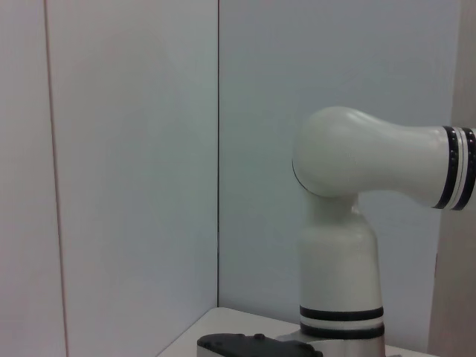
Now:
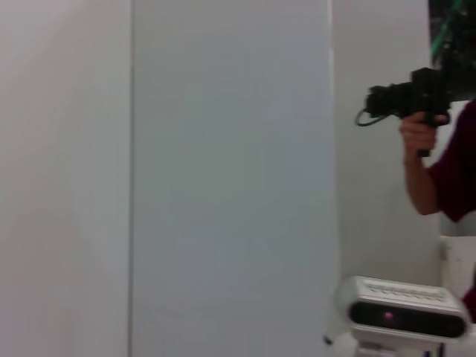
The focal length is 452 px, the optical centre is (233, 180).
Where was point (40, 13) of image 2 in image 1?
out of view
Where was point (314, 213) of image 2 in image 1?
[426, 66]
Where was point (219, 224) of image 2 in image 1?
[312, 76]
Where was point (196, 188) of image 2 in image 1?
[289, 34]
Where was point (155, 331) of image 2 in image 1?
[240, 182]
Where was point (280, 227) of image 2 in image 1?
[382, 82]
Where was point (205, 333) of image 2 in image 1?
[290, 188]
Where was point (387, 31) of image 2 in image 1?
out of view
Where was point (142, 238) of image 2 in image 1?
[229, 89]
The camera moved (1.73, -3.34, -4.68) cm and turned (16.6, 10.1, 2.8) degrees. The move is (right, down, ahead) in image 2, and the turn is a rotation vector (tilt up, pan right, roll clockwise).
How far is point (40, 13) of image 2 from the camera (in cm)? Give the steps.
Match in image 1: out of view, so can't triangulate
Depth ~ 67.1 cm
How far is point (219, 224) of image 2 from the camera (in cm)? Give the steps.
Match in image 1: (312, 76)
Lens distortion: small
With the camera's turn undone = (312, 76) rotated by (-16.6, -10.1, -2.8) degrees = (228, 208)
Disparity in y = 208 - 224 = -16 px
Pixels from centre = 208 - 180 = 28 px
Depth = (focal length * move down - pixels from centre * move ahead) / disparity = (452 * (-3.34) - 28 * (-4.68)) / (-16) = (-1509.68 - (-131.04)) / (-16) = -1378.64 / (-16) = 86.2 cm
